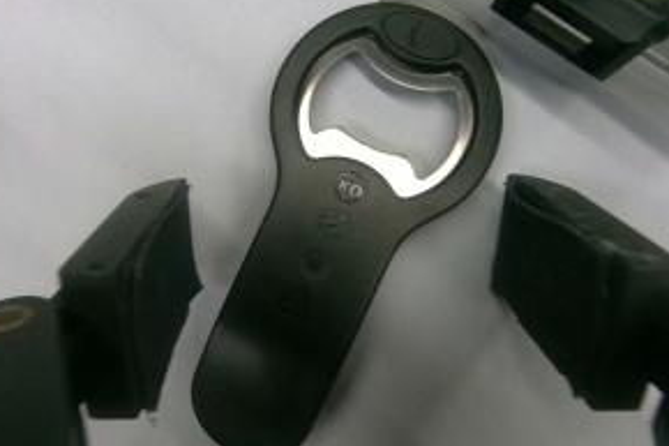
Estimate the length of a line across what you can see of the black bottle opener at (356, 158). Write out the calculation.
Real size ~ 9.1 cm
Edges: (194, 398), (450, 21)
Size in pixels = sqrt((450 - 194)**2 + (398 - 21)**2) = 456 px
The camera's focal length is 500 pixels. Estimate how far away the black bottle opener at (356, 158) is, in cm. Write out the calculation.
Depth = focal length * real size / size in pixels = 500 * 9.1 / 456 = 10.0 cm
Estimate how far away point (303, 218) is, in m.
0.098
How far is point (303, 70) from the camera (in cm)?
10.3
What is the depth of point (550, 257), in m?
0.077
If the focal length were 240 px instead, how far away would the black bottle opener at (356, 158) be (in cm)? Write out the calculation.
Depth = focal length * real size / size in pixels = 240 * 9.1 / 456 = 4.8 cm
